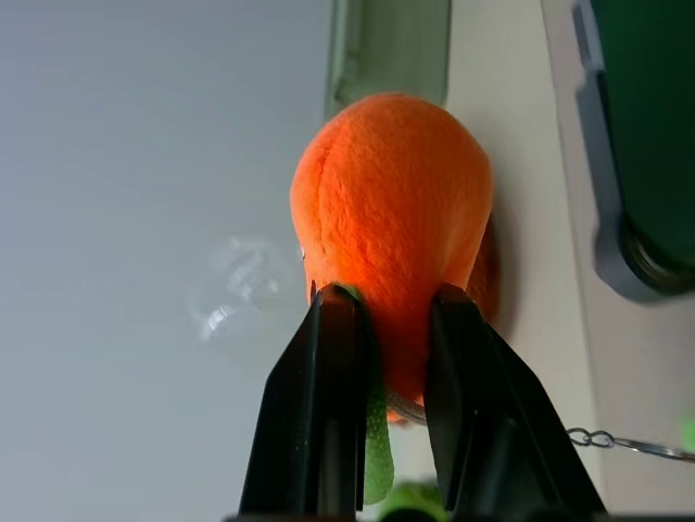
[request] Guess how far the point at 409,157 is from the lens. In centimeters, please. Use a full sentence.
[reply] From the viewpoint of this photo, the point at 409,157 is 8 cm away.
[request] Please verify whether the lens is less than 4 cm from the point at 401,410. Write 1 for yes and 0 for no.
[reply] 0
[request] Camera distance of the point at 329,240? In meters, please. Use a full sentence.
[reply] From the lens, the point at 329,240 is about 0.08 m away.
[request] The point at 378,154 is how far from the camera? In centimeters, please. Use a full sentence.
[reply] The depth of the point at 378,154 is 8 cm.
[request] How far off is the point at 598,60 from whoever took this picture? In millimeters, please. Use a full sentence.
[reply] The depth of the point at 598,60 is 176 mm.
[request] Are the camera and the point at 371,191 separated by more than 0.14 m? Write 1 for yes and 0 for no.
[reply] 0
